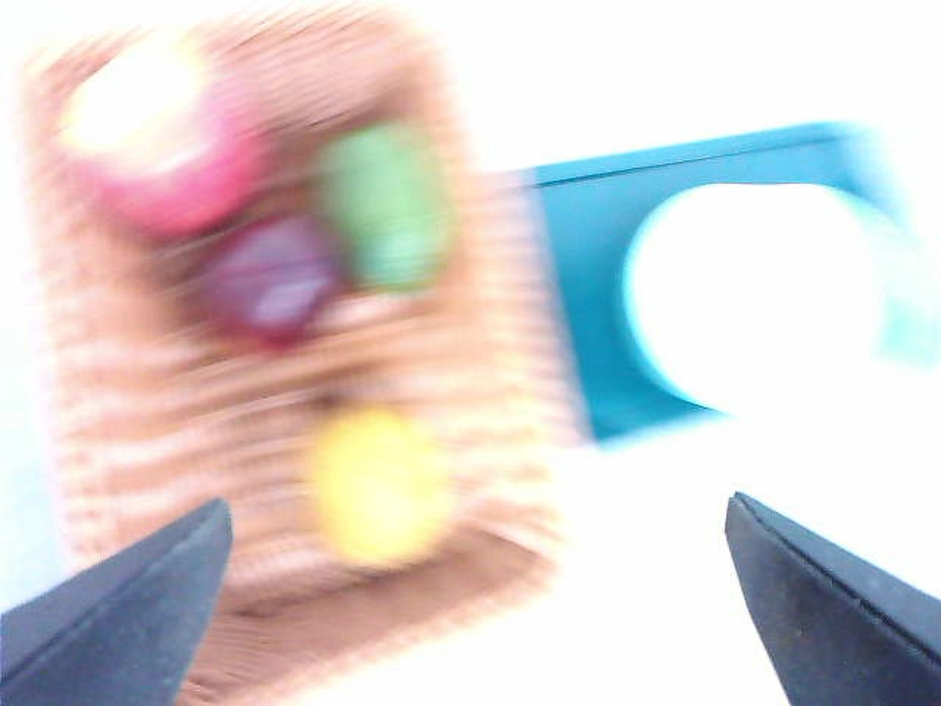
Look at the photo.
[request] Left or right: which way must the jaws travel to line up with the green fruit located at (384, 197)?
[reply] Left.
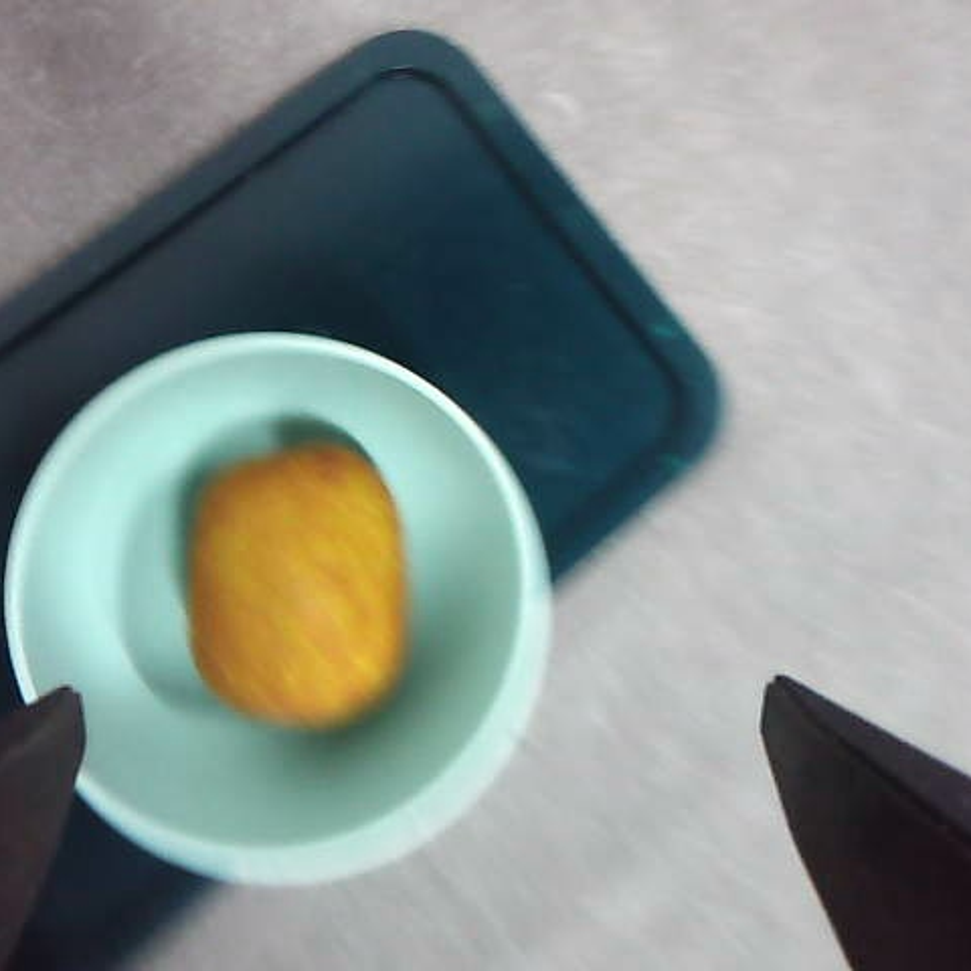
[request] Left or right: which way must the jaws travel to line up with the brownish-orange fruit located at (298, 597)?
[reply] Left.
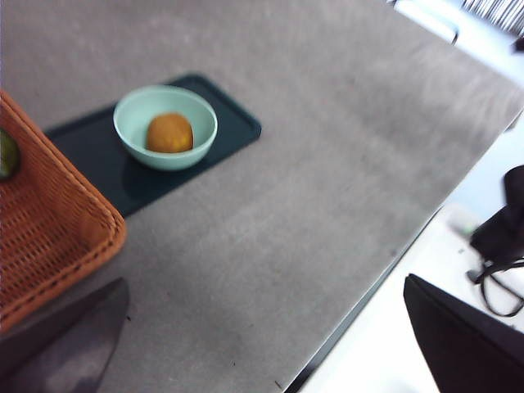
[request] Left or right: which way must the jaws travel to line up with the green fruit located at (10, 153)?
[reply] Left.
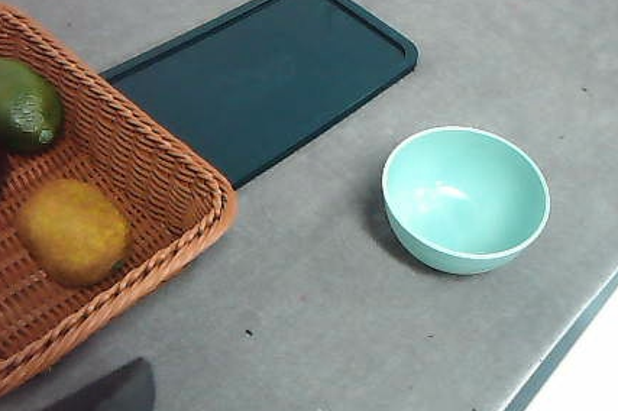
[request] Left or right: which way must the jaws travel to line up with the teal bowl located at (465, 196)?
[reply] Right.
